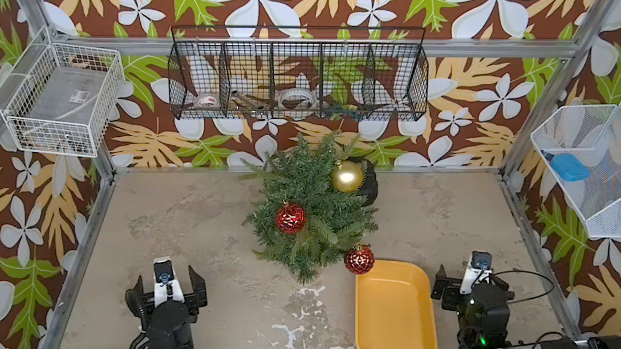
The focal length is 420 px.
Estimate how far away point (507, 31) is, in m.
0.941
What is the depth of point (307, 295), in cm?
97.4
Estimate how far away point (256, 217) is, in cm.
80.7
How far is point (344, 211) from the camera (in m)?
0.796
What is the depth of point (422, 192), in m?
1.186
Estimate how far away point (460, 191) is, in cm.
119.5
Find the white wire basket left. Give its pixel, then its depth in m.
(60, 98), 0.870 m
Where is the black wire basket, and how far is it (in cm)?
(381, 72), 99.1 cm
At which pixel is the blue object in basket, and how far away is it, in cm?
(569, 167), 87.1 cm
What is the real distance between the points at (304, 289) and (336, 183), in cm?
33.7
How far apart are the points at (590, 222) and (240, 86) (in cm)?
77.0
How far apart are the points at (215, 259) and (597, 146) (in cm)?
89.8
